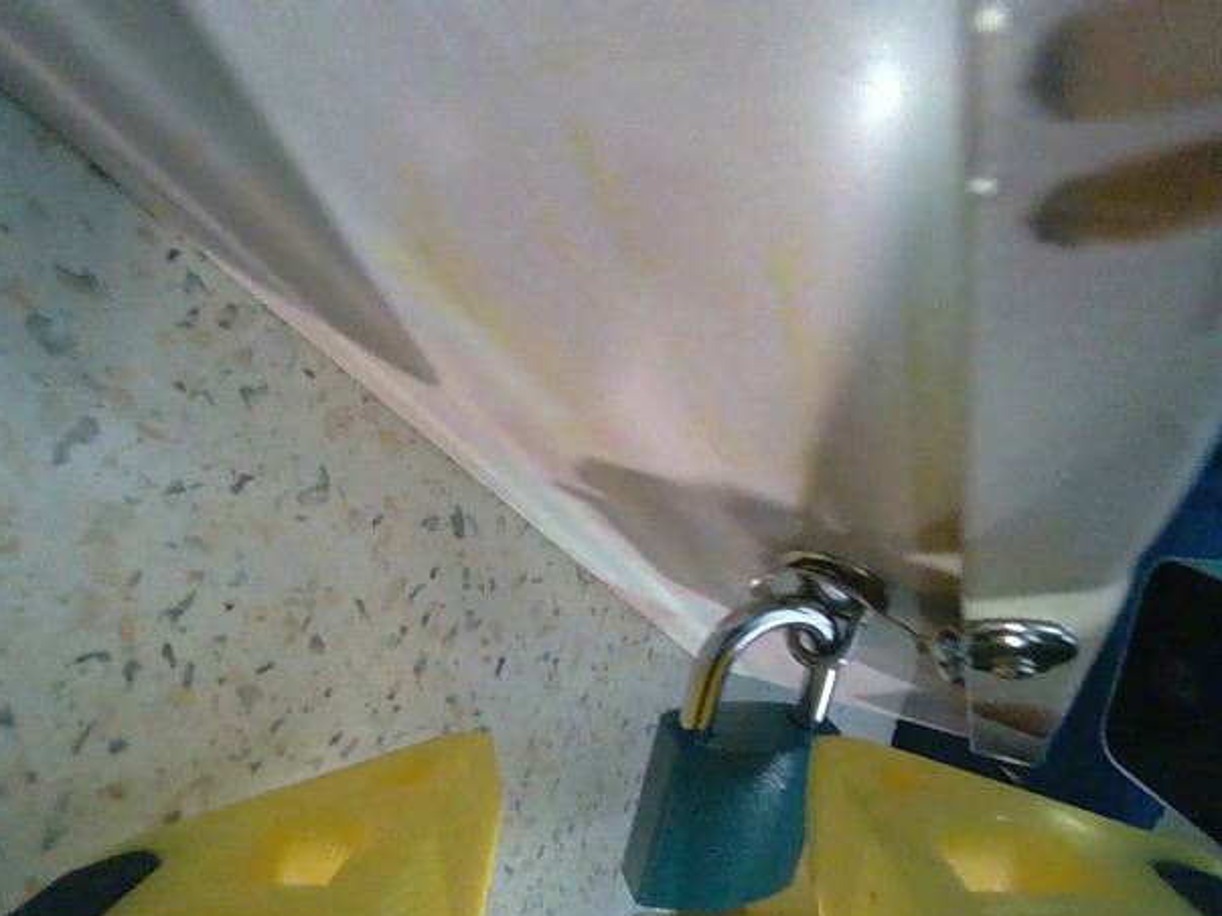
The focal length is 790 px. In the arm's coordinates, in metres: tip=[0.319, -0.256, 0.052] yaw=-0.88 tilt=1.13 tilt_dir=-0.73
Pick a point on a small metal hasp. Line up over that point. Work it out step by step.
Small metal hasp: at (856, 582)
Spot straight below the gripper: (651, 775)
Gap right in the image ≈ 0.019 m
Gap up in the image ≈ 0.020 m
Image right, in the arm's axes = (cos(yaw), sin(yaw)) = (cos(-0.88), sin(-0.88)) = (0.637, -0.771)
Image up, in the arm's axes = (-sin(yaw), cos(yaw)) = (0.771, 0.637)
Move = gap right × image right + gap up × image up = 0.019 × (0.637, -0.771) + 0.020 × (0.771, 0.637) = (0.028, -0.002) m
Target = tip + move = (0.319, -0.256) + (0.028, -0.002) = (0.347, -0.258) m
Length of the move = √(0.028² + (-0.002)²) = 0.028 m
Lined up before the move (within 0.02 m)? 0.028 ≥ 0.02, so no
